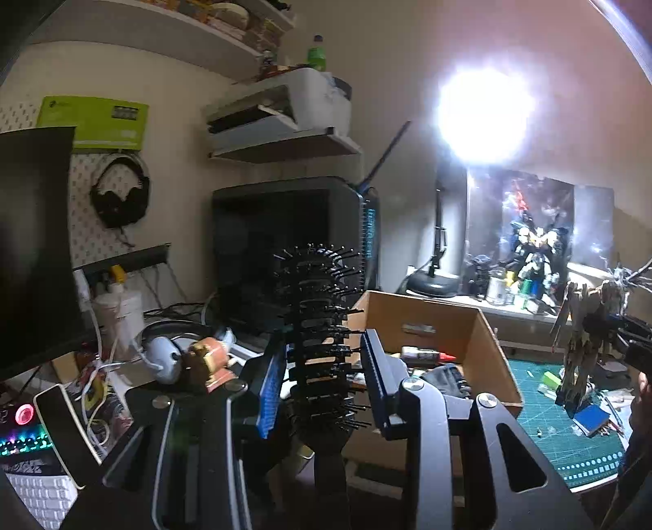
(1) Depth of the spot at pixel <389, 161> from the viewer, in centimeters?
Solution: 71.7cm
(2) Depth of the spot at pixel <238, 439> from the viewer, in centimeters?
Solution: 6.0cm
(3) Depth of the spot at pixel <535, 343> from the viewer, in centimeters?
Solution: 54.2cm
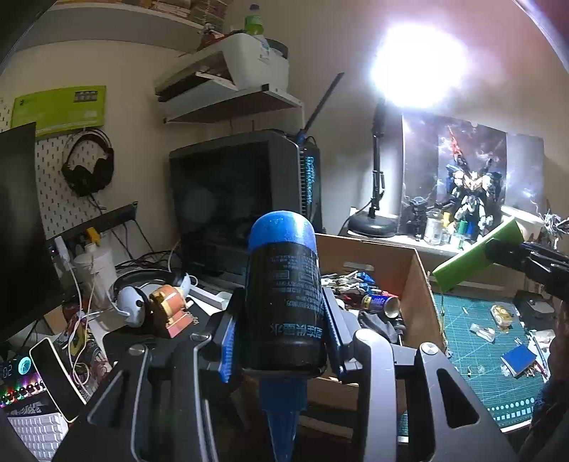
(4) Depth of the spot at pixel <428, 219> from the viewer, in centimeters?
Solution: 49.9cm
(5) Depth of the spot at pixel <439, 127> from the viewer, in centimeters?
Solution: 50.1cm
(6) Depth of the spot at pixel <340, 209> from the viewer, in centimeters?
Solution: 75.4cm
